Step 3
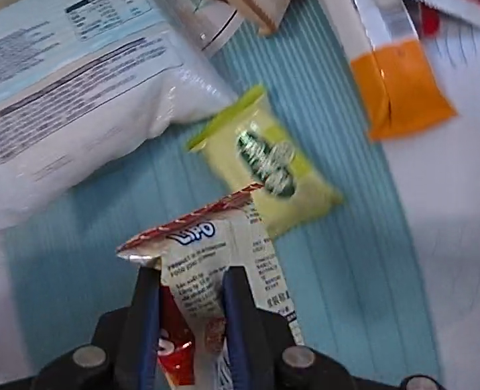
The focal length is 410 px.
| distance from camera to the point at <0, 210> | 17.7 centimeters. |
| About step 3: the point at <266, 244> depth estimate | 12.9 centimeters. |
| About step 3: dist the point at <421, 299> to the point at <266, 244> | 11.3 centimeters. |
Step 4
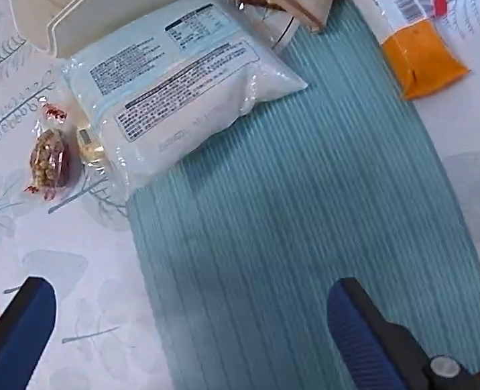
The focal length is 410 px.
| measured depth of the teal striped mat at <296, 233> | 27.3 centimeters. |
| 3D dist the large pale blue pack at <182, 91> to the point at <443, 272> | 20.9 centimeters. |
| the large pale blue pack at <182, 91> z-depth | 26.9 centimeters. |
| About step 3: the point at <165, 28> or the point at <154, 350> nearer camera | The point at <154, 350>. |
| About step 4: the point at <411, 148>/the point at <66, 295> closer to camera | The point at <411, 148>. |
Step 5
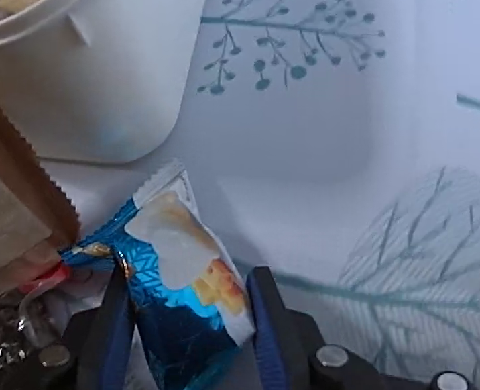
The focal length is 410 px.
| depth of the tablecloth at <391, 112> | 14.6 centimeters. |
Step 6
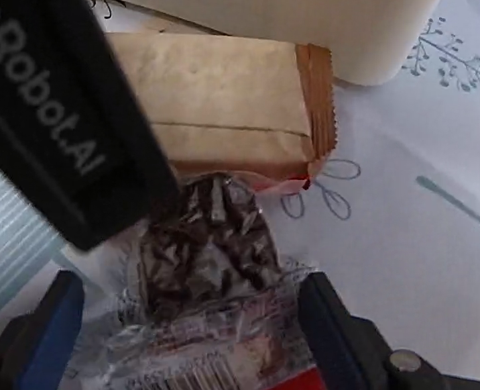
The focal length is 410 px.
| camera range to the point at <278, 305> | 12.1 centimeters. |
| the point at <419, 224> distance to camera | 15.2 centimeters. |
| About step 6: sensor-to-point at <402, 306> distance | 13.4 centimeters. |
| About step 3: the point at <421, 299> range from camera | 19.3 centimeters. |
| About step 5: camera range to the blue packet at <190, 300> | 10.5 centimeters. |
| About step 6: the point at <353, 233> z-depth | 14.7 centimeters. |
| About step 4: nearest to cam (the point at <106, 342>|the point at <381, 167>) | The point at <381, 167>. |
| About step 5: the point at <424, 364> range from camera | 11.6 centimeters. |
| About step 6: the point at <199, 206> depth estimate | 12.3 centimeters. |
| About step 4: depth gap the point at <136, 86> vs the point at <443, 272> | 4.0 centimeters. |
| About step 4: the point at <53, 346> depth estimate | 32.5 centimeters. |
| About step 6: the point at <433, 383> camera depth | 7.0 centimeters. |
